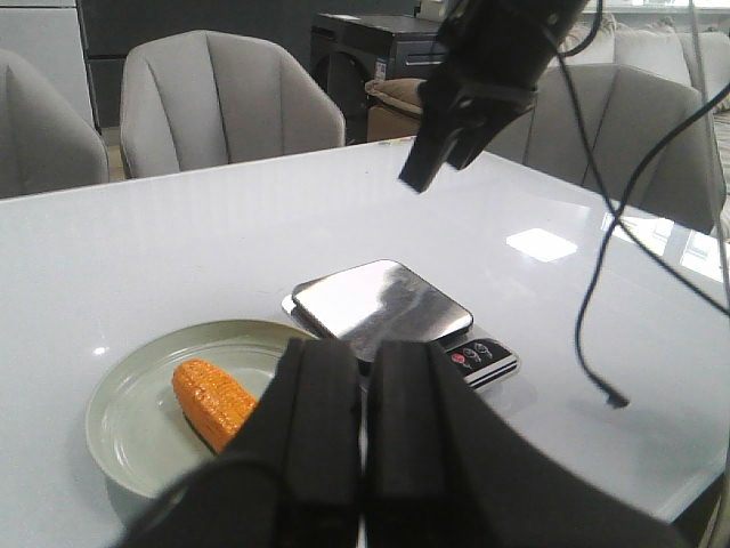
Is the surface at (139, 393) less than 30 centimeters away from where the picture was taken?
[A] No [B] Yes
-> A
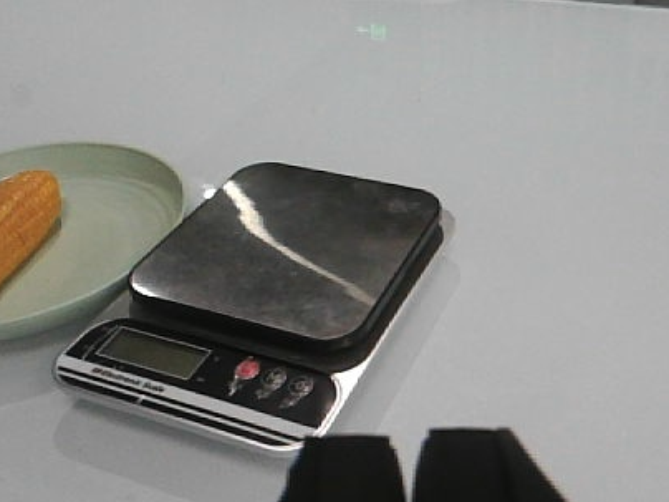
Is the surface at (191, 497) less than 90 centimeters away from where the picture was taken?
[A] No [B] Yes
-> B
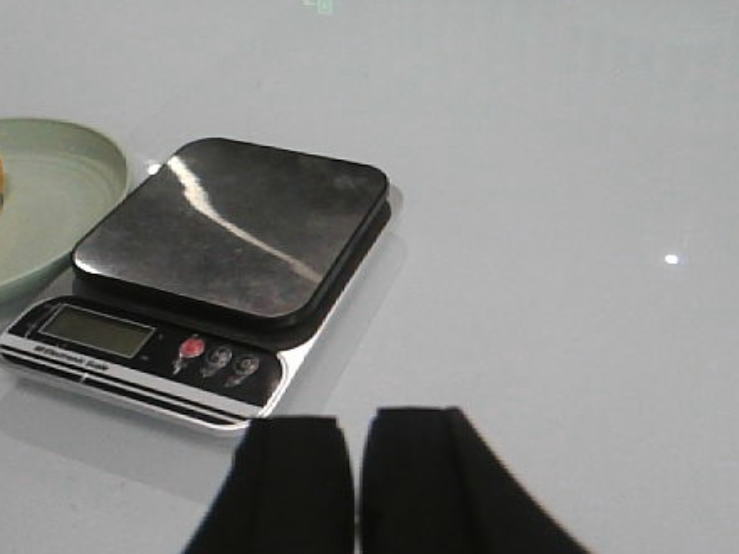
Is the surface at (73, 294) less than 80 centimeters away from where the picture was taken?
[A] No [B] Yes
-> B
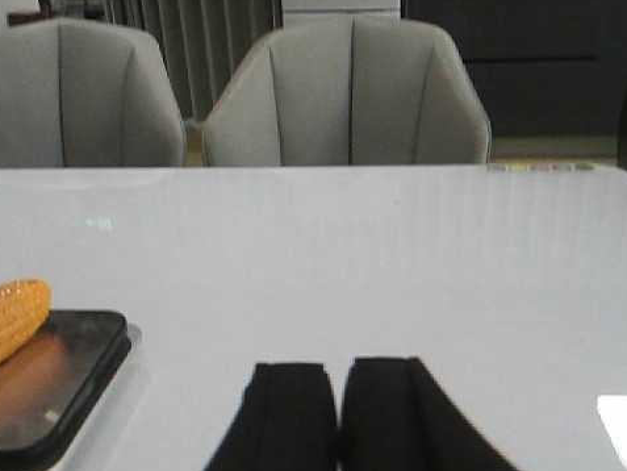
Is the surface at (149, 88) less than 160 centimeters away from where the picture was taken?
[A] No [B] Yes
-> B
